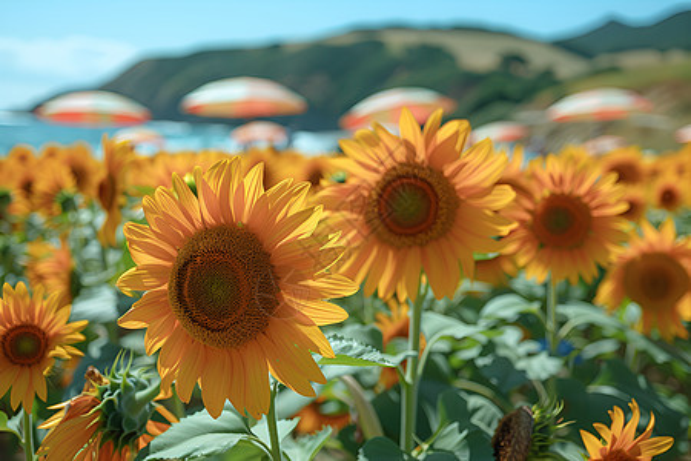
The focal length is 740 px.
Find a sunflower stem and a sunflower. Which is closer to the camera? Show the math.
Sunflower stem: pixel (412, 374), depth ≈ 73.6 cm
Sunflower: pixel (232, 286), depth ≈ 55.5 cm
Comparison: 55.5 < 73.6
Answer: sunflower
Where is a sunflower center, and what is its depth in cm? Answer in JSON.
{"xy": [223, 286], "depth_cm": 55.2}
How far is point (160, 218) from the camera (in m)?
0.540
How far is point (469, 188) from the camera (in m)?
0.677
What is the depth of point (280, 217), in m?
0.548
